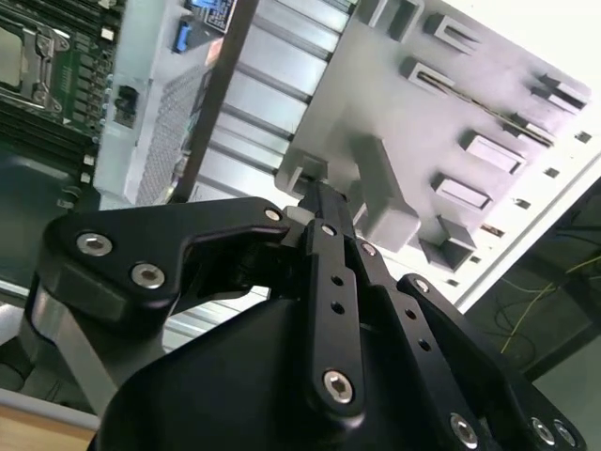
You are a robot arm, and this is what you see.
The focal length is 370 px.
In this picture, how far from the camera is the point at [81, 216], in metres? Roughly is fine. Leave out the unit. 0.08
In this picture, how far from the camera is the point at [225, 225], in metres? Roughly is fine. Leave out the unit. 0.10
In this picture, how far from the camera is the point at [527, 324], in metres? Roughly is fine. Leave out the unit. 1.60
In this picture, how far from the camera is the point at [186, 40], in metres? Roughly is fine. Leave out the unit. 0.19
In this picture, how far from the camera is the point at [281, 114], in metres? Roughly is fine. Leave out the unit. 0.34
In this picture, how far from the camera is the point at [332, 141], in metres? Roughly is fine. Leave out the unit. 0.35
